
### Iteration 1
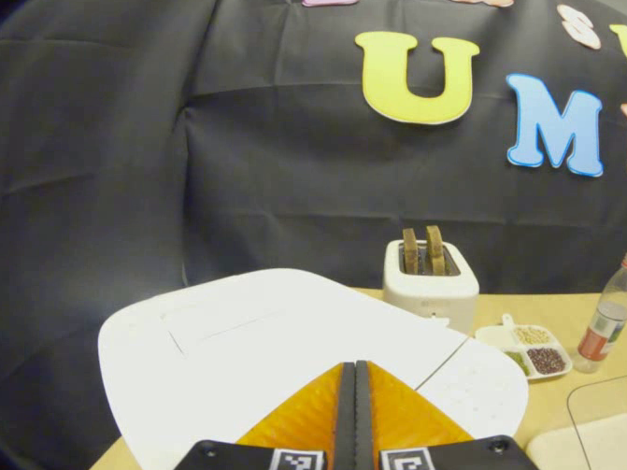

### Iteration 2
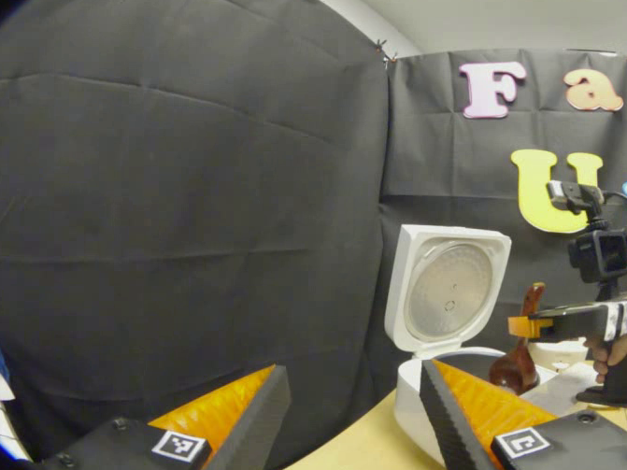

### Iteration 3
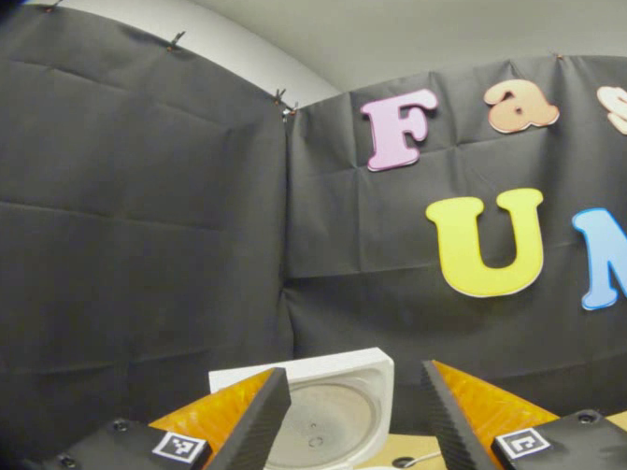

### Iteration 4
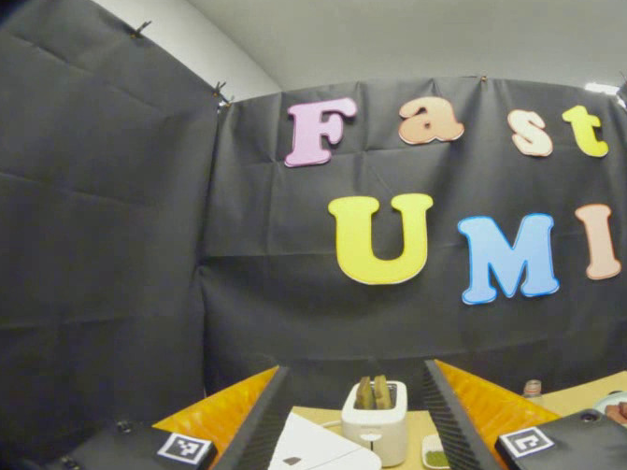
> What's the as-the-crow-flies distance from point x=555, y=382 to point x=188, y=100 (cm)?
~193.4 cm
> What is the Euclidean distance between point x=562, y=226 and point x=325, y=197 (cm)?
~86.5 cm
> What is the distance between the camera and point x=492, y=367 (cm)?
~73.1 cm
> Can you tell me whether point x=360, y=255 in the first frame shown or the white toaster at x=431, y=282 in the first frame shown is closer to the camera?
The white toaster at x=431, y=282 in the first frame shown
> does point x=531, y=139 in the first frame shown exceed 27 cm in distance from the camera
Yep
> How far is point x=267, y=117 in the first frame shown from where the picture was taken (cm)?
~75.7 cm
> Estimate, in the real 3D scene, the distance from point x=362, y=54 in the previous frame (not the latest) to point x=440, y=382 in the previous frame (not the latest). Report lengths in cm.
~307.2 cm
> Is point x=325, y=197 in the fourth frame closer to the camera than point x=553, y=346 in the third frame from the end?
Nope
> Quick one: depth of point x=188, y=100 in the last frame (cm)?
~115.1 cm
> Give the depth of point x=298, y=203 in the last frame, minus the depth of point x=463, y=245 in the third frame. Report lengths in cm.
33.0 cm
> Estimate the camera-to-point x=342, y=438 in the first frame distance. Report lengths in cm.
~8.1 cm
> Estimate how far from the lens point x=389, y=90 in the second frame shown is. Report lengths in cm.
~129.4 cm
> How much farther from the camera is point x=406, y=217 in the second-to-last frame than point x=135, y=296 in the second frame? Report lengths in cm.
30.8 cm
